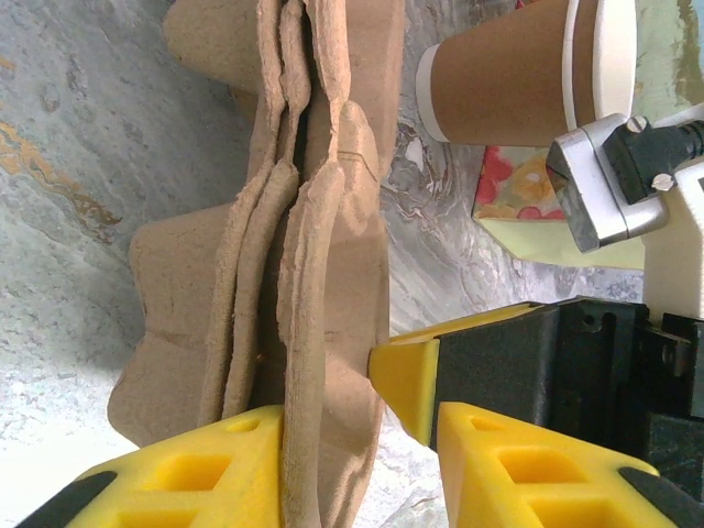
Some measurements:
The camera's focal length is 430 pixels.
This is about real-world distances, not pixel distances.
So how far is the spot at pixel [56, 386] from the spot at pixel [436, 497]? Answer in a sentence.
They're about 0.296 metres apart.
How far does the spot at pixel [65, 169] lie from the point of view of this shot? Tell me briefly.
Somewhere near 0.128 metres.
What depth does the camera see the spot at pixel [56, 386] at? Tell me briefly.
Roughly 0.131 metres from the viewpoint.
How far would I have to move to get from the spot at pixel [18, 74] to the spot at pixel [411, 84] in a straight line? Tell me briefly.
Somewhere around 0.201 metres.
Distance of the spot at pixel [411, 84] from the lens? Answer in a sentence.
The camera is 0.263 metres from the spot at pixel [411, 84].
